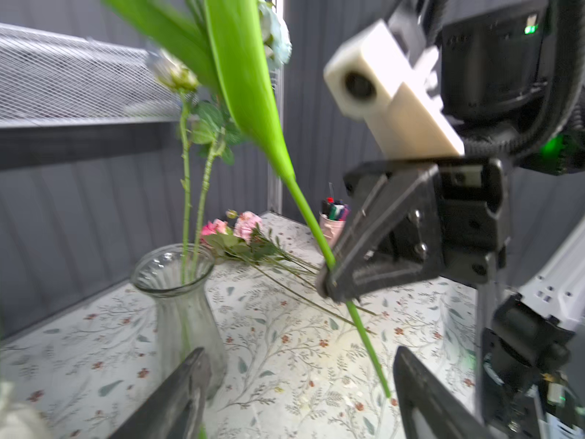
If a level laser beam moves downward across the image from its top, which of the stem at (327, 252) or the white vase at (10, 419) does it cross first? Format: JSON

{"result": "the stem"}

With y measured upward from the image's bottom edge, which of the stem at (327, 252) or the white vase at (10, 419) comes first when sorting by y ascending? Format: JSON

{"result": "the white vase"}

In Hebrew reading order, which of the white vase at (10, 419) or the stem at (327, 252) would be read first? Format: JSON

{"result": "the stem"}

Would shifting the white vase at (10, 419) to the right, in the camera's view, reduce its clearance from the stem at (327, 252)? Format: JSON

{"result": "yes"}

